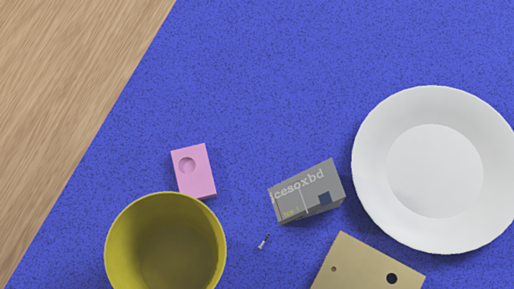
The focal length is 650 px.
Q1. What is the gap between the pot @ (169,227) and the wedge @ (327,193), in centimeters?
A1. 8.5

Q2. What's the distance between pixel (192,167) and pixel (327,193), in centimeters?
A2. 17.3

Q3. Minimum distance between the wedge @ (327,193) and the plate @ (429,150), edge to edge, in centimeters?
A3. 2.2

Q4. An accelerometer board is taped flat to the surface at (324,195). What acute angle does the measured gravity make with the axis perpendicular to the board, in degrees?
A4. 38

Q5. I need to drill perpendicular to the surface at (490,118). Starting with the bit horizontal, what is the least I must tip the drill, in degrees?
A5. 65

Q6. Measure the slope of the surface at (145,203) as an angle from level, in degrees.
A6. 80

